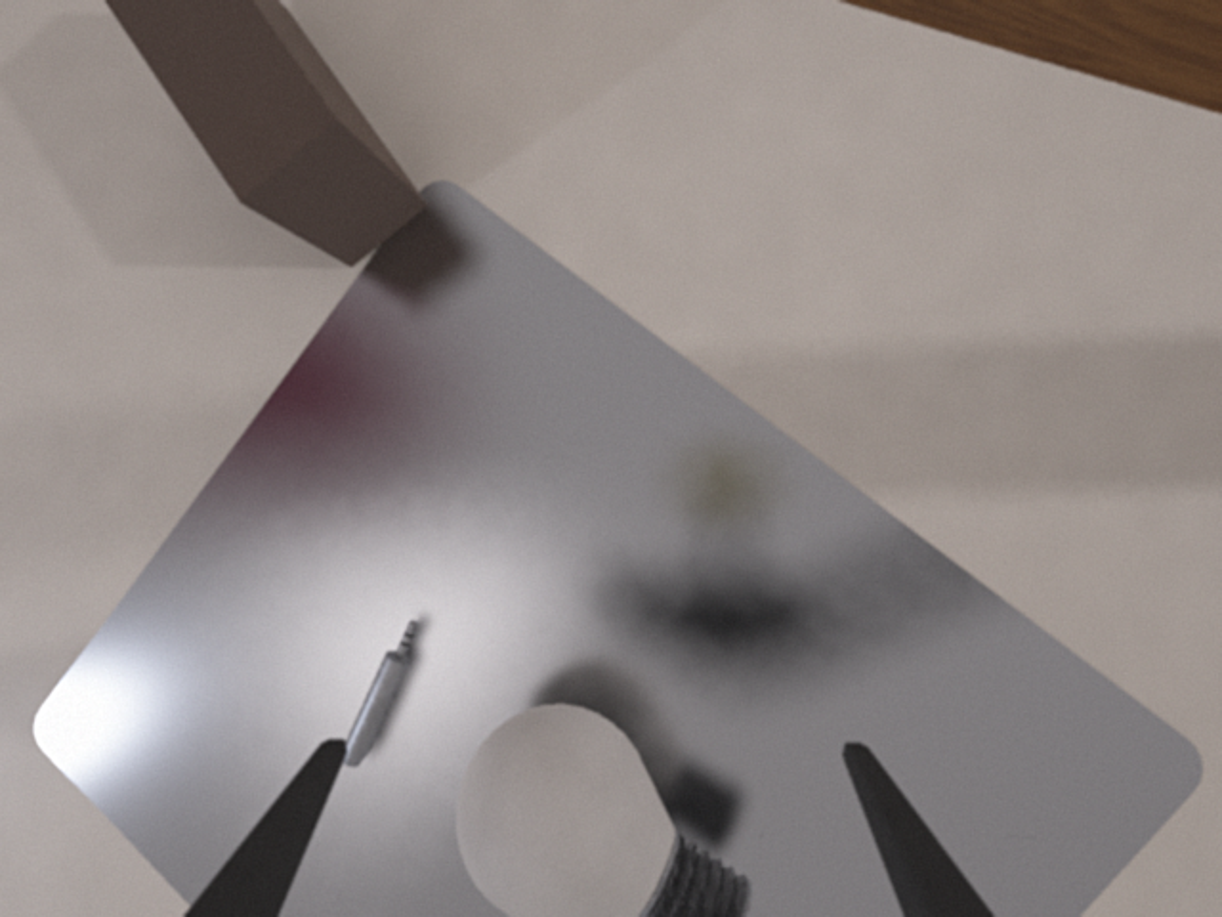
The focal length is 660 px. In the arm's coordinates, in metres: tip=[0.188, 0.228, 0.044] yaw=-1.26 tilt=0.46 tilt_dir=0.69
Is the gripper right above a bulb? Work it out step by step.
Bulb: pixel (581, 828)
Spot straight below the gripper: (658, 614)
Gap right in the image ~ -0.014 m
Gap up in the image ~ -0.045 m
Image right, in the arm's axes = (cos(yaw), sin(yaw)) = (cos(-1.26), sin(-1.26)) = (0.306, -0.952)
Image up, in the arm's axes = (-sin(yaw), cos(yaw)) = (0.952, 0.306)
Move = gap right * image right + gap up * image up = -0.014 * (0.306, -0.952) + (-0.045) * (0.952, 0.306) = (-0.047, 0.000) m
Target = tip + move = (0.188, 0.228) + (-0.047, 0.000) = (0.141, 0.228) m
Length of the move = sqrt((-0.047)**2 + 0.000**2) = 0.047 m
Lined up (within 0.02 m)? 0.047 >= 0.02, so no
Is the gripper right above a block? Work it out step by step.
Block: pixel (273, 119)
Spot straight below the gripper: (658, 614)
Gap right in the image ~ -0.105 m
Gap up in the image ~ 0.147 m
Image right, in the arm's axes = (cos(yaw), sin(yaw)) = (cos(-1.26), sin(-1.26)) = (0.306, -0.952)
Image up, in the arm's axes = (-sin(yaw), cos(yaw)) = (0.952, 0.306)
Move = gap right * image right + gap up * image up = -0.105 * (0.306, -0.952) + 0.147 * (0.952, 0.306) = (0.108, 0.145) m
Target = tip + move = (0.188, 0.228) + (0.108, 0.145) = (0.296, 0.373) m
Length of the move = sqrt(0.108**2 + 0.145**2) = 0.181 m
Lined up (within 0.02 m)? 0.181 >= 0.02, so no
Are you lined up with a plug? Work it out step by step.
Plug: pixel (379, 700)
Spot straight below the gripper: (658, 614)
Gap right in the image ~ -0.096 m
Gap up in the image ~ -0.031 m
Image right, in the arm's axes = (cos(yaw), sin(yaw)) = (cos(-1.26), sin(-1.26)) = (0.306, -0.952)
Image up, in the arm's axes = (-sin(yaw), cos(yaw)) = (0.952, 0.306)
Move = gap right * image right + gap up * image up = -0.096 * (0.306, -0.952) + (-0.031) * (0.952, 0.306) = (-0.059, 0.082) m
Target = tip + move = (0.188, 0.228) + (-0.059, 0.082) = (0.129, 0.310) m
Length of the move = sqrt((-0.059)**2 + 0.082**2) = 0.101 m
Lined up (within 0.02 m)? 0.101 >= 0.02, so no
